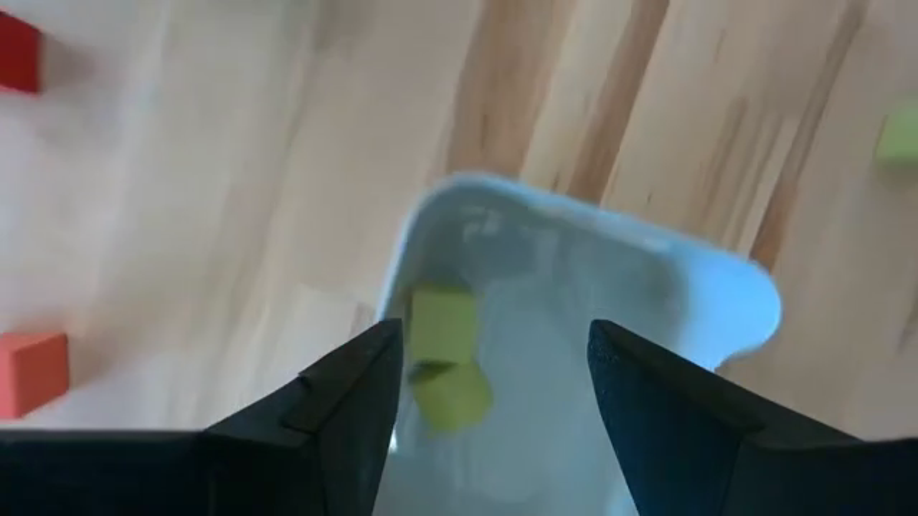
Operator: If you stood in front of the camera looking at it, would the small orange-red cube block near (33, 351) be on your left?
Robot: no
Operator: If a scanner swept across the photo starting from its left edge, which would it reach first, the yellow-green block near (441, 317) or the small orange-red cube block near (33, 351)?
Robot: the small orange-red cube block
